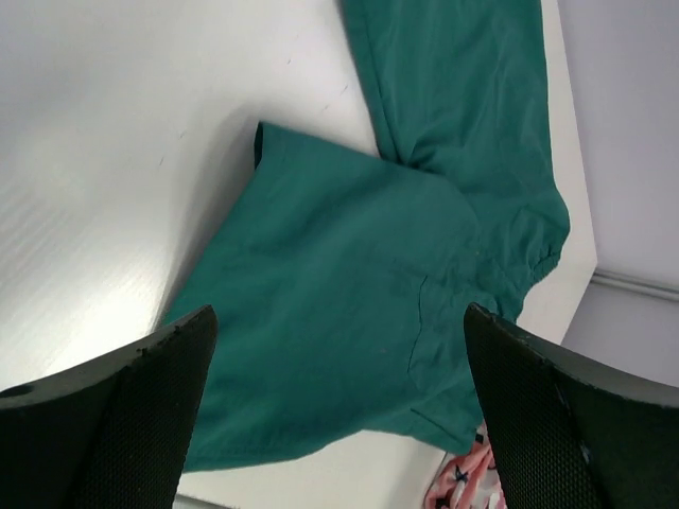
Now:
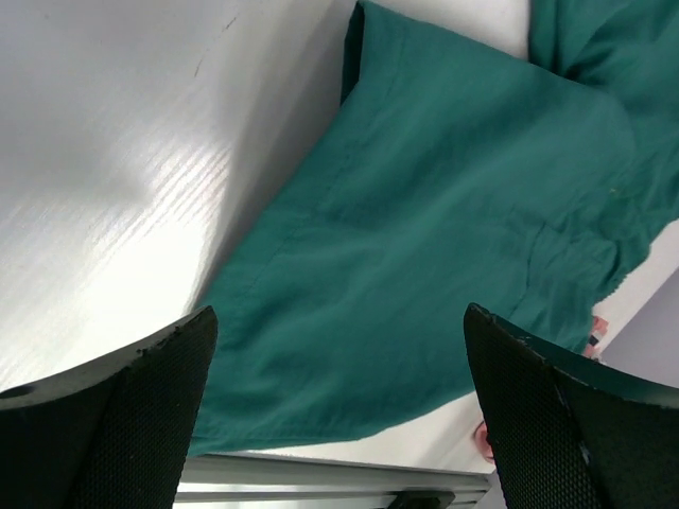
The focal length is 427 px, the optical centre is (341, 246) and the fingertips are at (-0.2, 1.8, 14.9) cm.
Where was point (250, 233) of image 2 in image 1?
[198, 265]
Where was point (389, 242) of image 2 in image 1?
[298, 272]
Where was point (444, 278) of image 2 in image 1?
[349, 311]
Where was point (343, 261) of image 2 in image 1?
[265, 288]
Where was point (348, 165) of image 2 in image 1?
[261, 214]
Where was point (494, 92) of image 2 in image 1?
[355, 172]
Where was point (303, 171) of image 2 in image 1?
[232, 217]
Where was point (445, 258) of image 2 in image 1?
[347, 294]
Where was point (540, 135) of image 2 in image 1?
[394, 200]
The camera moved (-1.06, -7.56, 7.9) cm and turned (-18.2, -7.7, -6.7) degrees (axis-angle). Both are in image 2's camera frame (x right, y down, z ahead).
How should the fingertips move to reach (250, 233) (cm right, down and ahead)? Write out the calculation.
In image 1: (198, 265)
Lens distortion: small
Without the rotation = (198, 265) rotated by (18.2, 7.7, 6.7) degrees = (262, 114)
Parallax in y = 114 - 233 = -119 px
Pixels from centre = 114 - 246 = -132 px
Depth = (focal length * move down - pixels from centre * move ahead) / parallax = (427 * (-7.56) - (-132) * 7.9) / (-119) = (-3228.12 - (-1042.8)) / (-119) = -2185.32 / (-119) = 18.4 cm
Right of the camera = (x - centre x) * depth / focal length = (250 - 341) * 18.4 / 427 = -3.9 cm
Down from the camera = (y - centre y) * depth / focal length = (233 - 246) * 18.4 / 427 = -0.6 cm
From the fingertips = (right, down, depth) - fingertips = (-3.9, -0.6, 18.4) - (-0.2, 1.8, 14.9) = (-3.7, -2.4, 3.5) cm
Between the fingers? no
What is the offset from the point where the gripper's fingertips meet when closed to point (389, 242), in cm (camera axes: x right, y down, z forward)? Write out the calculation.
In image 1: (298, 272)
Lens distortion: small
Without the rotation = (298, 272) rotated by (18.2, 7.7, 6.7) degrees = (361, 132)
Parallax in y = 132 - 242 = -110 px
Pixels from centre = 132 - 246 = -114 px
Depth = (focal length * move down - pixels from centre * move ahead) / parallax = (427 * (-7.56) - (-114) * 7.9) / (-110) = (-3228.12 - (-900.6)) / (-110) = -2327.52 / (-110) = 21.2 cm
Right of the camera = (x - centre x) * depth / focal length = (389 - 341) * 21.2 / 427 = 2.4 cm
Down from the camera = (y - centre y) * depth / focal length = (242 - 246) * 21.2 / 427 = -0.2 cm
From the fingertips = (right, down, depth) - fingertips = (2.4, -0.2, 21.2) - (-0.2, 1.8, 14.9) = (2.6, -2.0, 6.3) cm
Between the fingers? no
